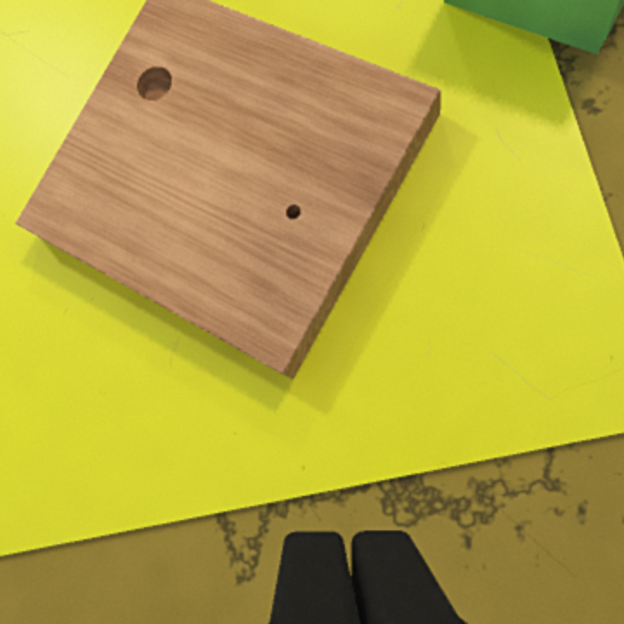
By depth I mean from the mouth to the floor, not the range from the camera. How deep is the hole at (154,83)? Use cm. Roughly 0.8cm
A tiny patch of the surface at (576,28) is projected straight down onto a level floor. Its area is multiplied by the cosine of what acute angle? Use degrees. Roughly 90°
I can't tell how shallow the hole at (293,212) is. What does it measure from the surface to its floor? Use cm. Roughly 0.7cm
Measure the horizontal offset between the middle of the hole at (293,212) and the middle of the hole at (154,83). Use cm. Roughly 7.6cm
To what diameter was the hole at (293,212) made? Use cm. Roughly 0.5cm
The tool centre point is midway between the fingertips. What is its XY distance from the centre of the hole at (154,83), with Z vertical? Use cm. Roughly 17.7cm
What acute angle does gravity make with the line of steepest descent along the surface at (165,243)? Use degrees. Roughly 90°
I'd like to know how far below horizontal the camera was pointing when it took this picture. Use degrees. Roughly 75°
